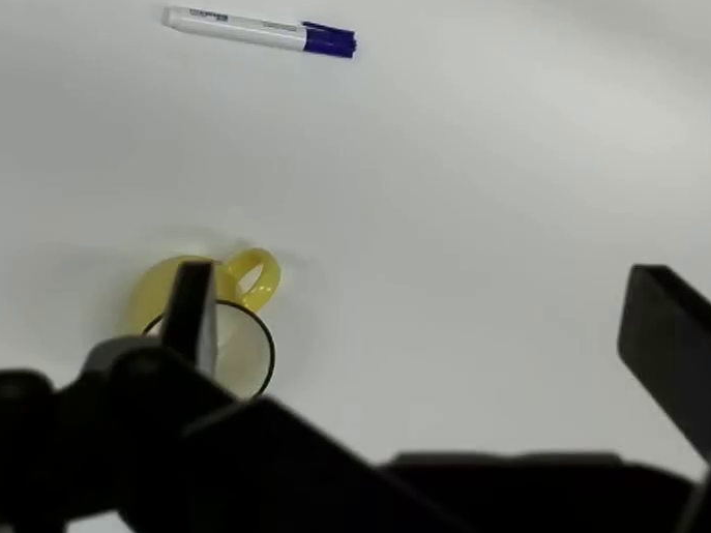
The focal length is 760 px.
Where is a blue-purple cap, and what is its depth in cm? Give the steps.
Location: (330, 40)
Opposite edges: (306, 36), (356, 44)
Size in pixels = √((356 - 306)² + (44 - 36)²) = 51 px
Physical size ≈ 3.7 cm
Distance from the camera = focal length · physical size / size in pixels = 760 · 3.7 / 51 = 55.1 cm
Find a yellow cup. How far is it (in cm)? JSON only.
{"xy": [150, 294], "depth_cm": 52.6}
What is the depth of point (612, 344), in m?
0.697
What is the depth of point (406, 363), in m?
0.652
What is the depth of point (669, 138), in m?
0.634
